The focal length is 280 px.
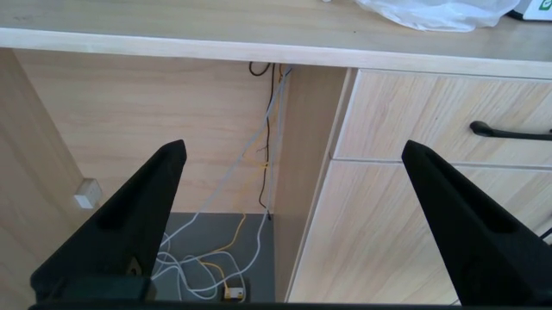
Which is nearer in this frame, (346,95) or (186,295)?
(346,95)

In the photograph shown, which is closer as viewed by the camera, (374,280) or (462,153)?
(462,153)

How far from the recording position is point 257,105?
0.870 m

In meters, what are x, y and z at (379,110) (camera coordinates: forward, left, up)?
(0.322, -0.119, 0.053)

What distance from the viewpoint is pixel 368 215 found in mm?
462

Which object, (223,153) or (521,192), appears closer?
(521,192)

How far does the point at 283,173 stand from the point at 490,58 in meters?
0.615

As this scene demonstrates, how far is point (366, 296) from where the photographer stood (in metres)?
0.696

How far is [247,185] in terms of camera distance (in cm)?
109.5

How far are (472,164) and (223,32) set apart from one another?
1.189ft

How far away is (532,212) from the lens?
0.472m

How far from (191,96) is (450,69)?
70.5 centimetres

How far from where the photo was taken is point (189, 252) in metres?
1.090

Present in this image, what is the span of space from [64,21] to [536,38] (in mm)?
519

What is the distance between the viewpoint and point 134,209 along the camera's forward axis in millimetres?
88

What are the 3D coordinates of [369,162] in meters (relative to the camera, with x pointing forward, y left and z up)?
(0.378, -0.127, -0.007)

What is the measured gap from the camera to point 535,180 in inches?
16.38

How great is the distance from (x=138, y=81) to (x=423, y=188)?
85.1 cm

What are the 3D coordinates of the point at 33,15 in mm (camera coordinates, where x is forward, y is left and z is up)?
(280, 234, 137)

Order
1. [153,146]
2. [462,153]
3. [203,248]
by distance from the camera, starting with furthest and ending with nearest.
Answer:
[203,248]
[153,146]
[462,153]

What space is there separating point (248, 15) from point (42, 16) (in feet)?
0.670

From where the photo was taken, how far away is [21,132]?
0.778 meters

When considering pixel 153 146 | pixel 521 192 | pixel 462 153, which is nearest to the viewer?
pixel 462 153
